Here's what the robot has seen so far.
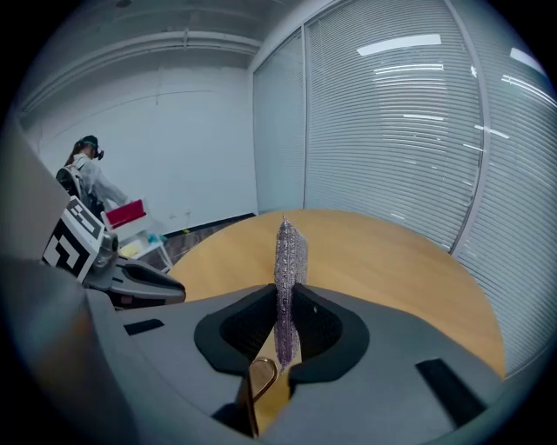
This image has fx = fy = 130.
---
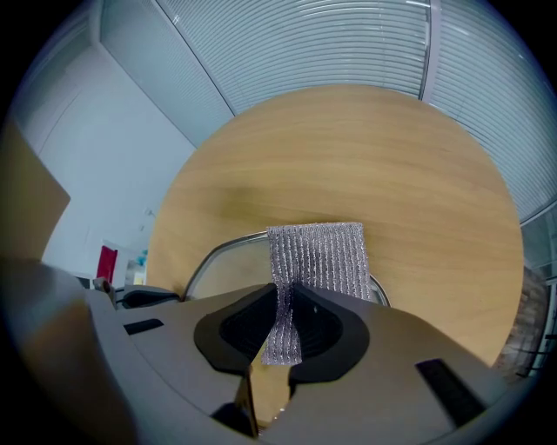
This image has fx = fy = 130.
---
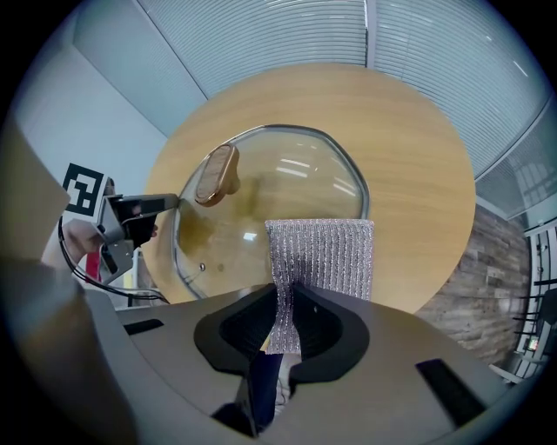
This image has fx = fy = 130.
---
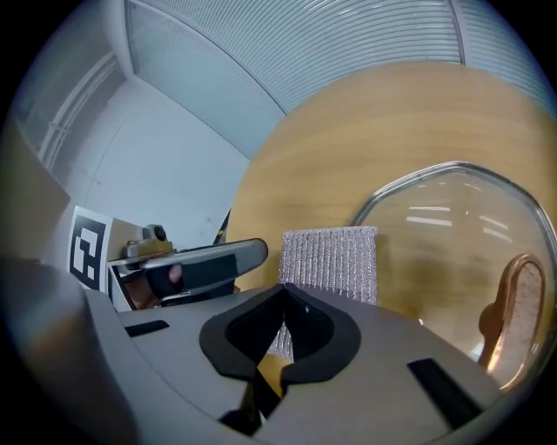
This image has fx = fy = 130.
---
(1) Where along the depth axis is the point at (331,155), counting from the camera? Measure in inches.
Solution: 8.6 inches
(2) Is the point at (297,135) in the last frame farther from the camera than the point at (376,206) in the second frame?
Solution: yes
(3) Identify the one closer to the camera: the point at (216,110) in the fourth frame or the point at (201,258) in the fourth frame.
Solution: the point at (201,258) in the fourth frame
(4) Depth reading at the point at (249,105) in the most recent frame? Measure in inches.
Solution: 32.1 inches
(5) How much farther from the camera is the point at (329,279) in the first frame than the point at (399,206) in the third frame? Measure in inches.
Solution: 6.5 inches
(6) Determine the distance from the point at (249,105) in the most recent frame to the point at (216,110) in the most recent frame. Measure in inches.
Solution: 17.6 inches
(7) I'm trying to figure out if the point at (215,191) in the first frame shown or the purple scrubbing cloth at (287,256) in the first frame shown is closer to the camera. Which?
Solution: the purple scrubbing cloth at (287,256) in the first frame shown
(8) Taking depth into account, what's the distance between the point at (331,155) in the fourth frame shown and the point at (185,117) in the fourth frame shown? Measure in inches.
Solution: 74.4 inches
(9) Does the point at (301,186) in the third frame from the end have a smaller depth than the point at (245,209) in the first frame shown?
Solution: yes
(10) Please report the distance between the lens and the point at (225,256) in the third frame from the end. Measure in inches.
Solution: 7.2 inches
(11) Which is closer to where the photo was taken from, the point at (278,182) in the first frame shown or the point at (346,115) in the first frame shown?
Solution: the point at (346,115) in the first frame shown
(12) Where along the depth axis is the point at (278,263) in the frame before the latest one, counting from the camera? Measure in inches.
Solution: 4.5 inches
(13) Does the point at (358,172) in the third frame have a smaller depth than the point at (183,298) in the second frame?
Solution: yes
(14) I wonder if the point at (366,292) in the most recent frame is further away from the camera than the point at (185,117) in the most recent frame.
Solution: no
